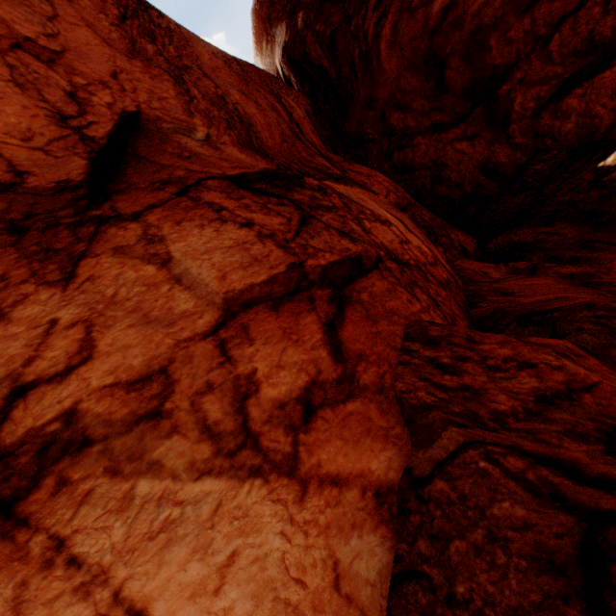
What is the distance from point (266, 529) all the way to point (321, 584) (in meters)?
0.40

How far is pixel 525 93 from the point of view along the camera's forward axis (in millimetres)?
7609

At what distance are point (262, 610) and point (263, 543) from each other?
0.89 feet

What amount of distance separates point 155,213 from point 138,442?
2.38 metres

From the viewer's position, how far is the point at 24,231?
2971mm

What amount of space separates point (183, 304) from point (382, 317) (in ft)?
5.91

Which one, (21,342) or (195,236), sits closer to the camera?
(21,342)

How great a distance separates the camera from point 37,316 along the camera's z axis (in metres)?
2.39

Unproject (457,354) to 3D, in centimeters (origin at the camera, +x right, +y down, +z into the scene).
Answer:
(121, 38, 249)

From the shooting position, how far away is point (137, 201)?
134 inches

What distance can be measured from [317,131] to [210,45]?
11.9ft

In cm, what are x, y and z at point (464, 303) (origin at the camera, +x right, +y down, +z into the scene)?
(237, -7, 467)

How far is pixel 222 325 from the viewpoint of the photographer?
2453 millimetres

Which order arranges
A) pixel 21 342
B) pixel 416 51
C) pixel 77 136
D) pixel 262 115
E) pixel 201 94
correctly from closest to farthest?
pixel 21 342, pixel 77 136, pixel 201 94, pixel 262 115, pixel 416 51

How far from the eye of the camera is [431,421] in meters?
2.09

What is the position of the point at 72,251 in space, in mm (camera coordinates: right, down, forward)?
(-2161, -517, 2828)

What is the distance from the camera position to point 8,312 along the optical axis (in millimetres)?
2391

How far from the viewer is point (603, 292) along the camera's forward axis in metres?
4.11

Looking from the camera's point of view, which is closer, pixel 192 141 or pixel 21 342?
pixel 21 342

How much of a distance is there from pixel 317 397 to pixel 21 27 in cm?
645

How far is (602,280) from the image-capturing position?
4.43m

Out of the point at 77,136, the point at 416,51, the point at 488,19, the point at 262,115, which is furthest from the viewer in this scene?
the point at 416,51
